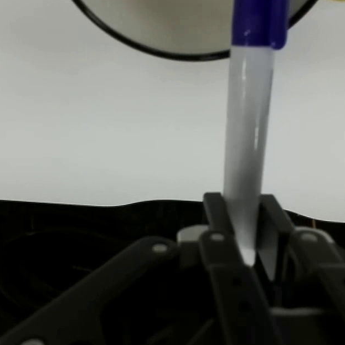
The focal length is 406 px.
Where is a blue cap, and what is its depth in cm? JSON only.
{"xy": [260, 10], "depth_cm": 13.2}
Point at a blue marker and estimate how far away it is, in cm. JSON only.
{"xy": [248, 115], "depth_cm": 14.6}
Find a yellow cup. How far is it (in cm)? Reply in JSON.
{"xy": [167, 16], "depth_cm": 17.6}
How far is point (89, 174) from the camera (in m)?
0.434
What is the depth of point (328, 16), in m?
0.246
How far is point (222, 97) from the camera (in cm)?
31.6
